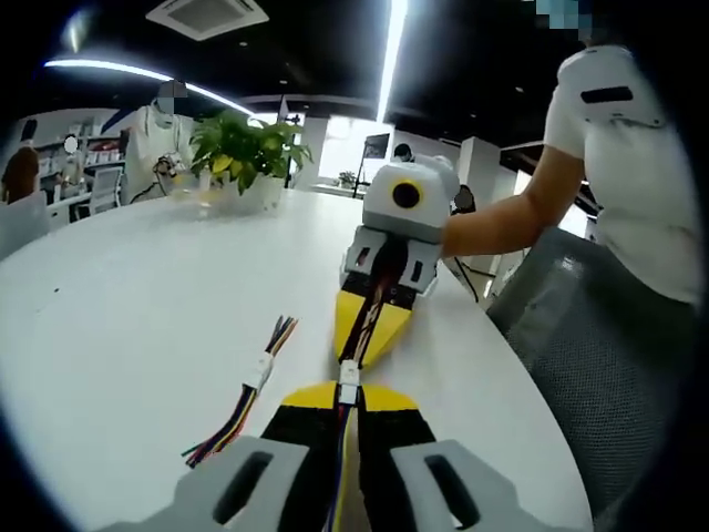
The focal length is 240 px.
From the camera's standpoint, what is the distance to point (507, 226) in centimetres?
28.8

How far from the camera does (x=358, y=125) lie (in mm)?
4536

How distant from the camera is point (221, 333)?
0.174 m

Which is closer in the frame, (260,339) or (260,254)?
(260,339)

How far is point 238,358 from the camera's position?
0.154 metres

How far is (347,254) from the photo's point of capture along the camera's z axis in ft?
0.652

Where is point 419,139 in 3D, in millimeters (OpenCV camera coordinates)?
(1599, -3164, 4660)

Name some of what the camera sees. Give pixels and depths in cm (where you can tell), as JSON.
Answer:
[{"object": "white tabletop", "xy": [122, 321]}, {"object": "white shirt", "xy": [632, 166]}, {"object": "spare cable", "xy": [246, 394]}, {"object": "grey mesh chair", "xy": [598, 366]}, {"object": "white connector", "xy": [348, 375], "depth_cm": 12.7}, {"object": "potted plant", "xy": [246, 155], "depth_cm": 51.3}]

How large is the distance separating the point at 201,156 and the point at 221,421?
69.3 centimetres

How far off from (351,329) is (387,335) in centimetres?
2.3

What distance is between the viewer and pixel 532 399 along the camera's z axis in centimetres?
14.4

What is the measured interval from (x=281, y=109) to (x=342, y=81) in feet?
8.500

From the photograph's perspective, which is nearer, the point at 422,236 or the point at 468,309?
the point at 422,236

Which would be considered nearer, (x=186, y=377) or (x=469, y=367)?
(x=186, y=377)

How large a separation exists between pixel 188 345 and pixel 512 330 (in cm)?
36.4

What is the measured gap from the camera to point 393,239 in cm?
21.3

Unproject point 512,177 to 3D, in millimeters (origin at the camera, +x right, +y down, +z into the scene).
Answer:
(3852, -2303, 4259)

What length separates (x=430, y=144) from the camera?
467.8cm
